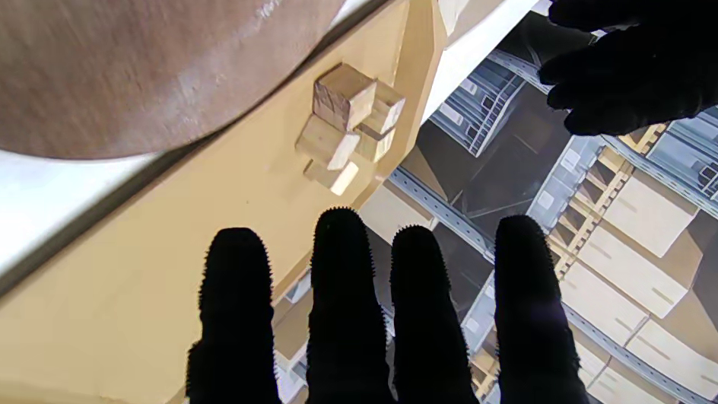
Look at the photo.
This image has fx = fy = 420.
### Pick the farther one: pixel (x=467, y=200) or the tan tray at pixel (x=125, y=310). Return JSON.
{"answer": "pixel (x=467, y=200)"}

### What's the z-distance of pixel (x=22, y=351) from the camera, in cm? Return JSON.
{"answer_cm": 19.0}

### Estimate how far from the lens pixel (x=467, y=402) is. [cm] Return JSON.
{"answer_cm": 8.8}

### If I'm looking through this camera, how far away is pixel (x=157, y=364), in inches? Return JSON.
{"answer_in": 12.4}

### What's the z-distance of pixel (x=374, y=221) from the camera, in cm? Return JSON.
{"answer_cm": 67.7}

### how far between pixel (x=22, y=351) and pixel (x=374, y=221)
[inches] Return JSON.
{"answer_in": 20.5}

